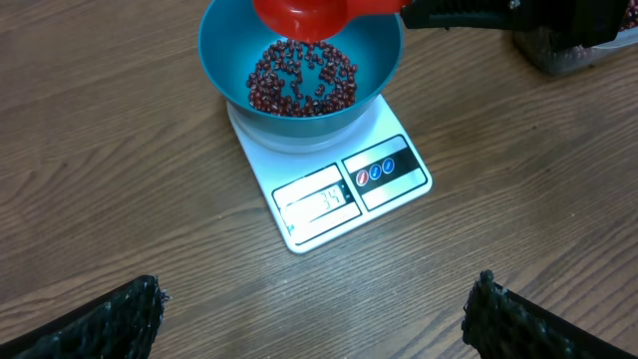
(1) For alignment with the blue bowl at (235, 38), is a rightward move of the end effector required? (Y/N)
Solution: N
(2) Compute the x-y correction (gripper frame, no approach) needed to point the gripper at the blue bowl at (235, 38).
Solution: left by 7.9 centimetres; up by 5.8 centimetres
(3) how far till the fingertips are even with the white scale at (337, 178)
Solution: 20.4 centimetres
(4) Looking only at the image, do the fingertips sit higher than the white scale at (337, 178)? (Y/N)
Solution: N
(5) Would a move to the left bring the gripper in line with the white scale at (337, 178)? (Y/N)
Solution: N
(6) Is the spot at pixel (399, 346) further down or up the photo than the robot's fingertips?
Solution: down
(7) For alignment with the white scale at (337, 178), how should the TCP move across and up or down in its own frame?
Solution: right by 1.7 centimetres; down by 6.0 centimetres
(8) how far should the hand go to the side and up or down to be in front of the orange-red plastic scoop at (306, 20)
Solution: left by 0.9 centimetres; up by 7.3 centimetres
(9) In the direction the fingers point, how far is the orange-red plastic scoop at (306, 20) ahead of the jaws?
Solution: 17.9 centimetres
